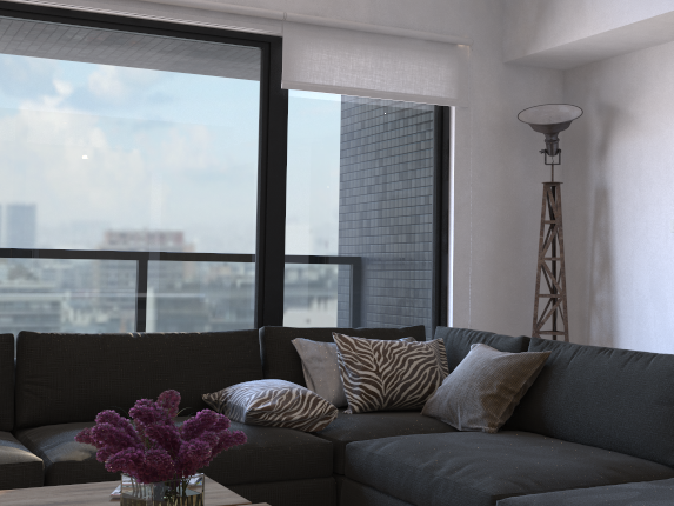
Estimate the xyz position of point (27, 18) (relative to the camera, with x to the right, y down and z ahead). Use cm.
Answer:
(-132, -100, 451)

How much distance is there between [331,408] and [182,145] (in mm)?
1575

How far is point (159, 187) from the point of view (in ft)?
15.6

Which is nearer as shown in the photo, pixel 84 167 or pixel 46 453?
pixel 46 453

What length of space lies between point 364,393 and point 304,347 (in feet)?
1.23

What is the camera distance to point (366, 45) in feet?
16.7

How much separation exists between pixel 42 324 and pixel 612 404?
244 cm

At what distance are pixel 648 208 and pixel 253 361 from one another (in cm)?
206

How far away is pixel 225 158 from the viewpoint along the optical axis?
16.0 feet

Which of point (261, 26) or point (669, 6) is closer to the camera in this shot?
point (669, 6)

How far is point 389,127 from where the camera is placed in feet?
17.2

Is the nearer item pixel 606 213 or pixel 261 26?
pixel 261 26

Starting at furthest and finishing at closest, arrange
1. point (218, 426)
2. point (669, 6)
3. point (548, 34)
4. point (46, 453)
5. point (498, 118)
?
point (498, 118), point (548, 34), point (669, 6), point (46, 453), point (218, 426)

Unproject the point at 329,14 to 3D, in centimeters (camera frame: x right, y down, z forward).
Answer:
(-3, -116, 502)

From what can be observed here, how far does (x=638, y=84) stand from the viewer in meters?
5.04

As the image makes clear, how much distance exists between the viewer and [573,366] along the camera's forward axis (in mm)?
3662

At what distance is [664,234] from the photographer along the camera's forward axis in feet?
15.9

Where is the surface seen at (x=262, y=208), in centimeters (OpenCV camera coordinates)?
(-35, -21, 494)

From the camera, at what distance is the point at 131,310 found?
4704mm

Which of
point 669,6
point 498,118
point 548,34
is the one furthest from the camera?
point 498,118

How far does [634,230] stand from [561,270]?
0.42 metres

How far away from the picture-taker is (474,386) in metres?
3.83

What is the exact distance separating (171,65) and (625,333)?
2.54 metres
